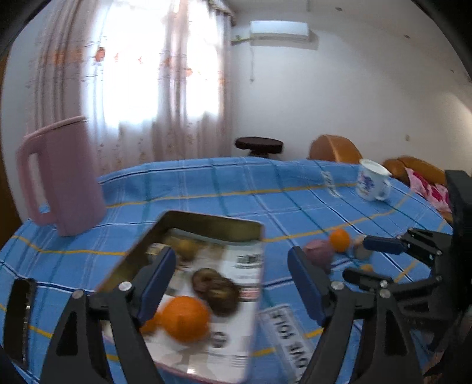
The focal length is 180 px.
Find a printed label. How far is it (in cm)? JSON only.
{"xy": [288, 340], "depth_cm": 13.3}
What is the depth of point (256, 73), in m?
2.052
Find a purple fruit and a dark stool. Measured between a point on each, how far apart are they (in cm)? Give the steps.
Purple fruit: pixel (319, 254), depth ≈ 18.6 cm
Dark stool: pixel (259, 145), depth ≈ 200.1 cm
Offset in the image plane ≈ 74.5 cm
Depth offset = 200.1 - 18.6 = 181.5 cm
Straight-line distance = √(offset in the image plane² + depth offset²) = √(74.5² + 181.5²) = 196.2 cm
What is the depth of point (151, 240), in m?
0.224
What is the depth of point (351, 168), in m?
0.492
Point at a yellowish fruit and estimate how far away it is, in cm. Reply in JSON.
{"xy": [186, 247], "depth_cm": 22.8}
